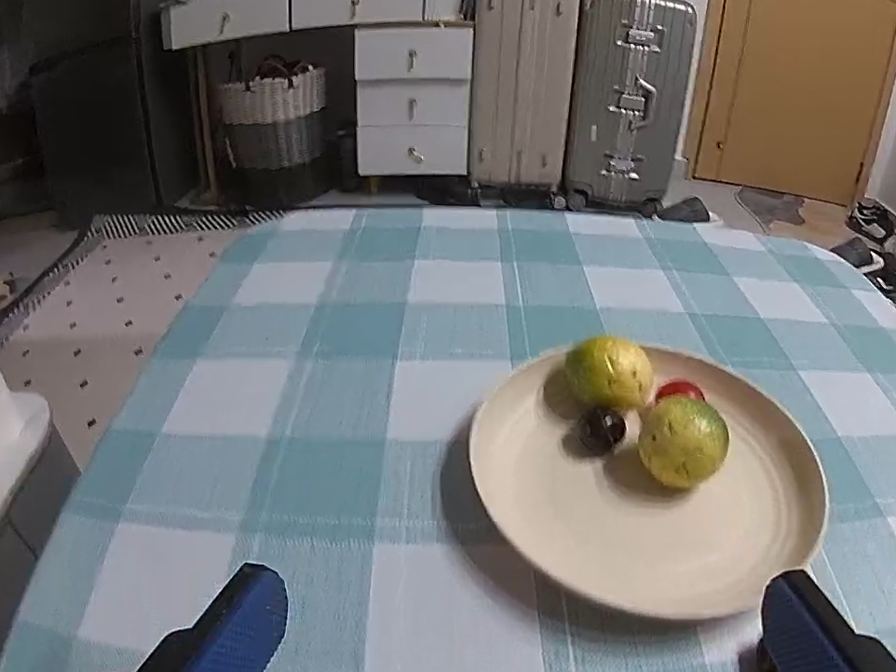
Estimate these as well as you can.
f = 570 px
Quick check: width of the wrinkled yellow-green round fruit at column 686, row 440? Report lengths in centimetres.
5.2 cm
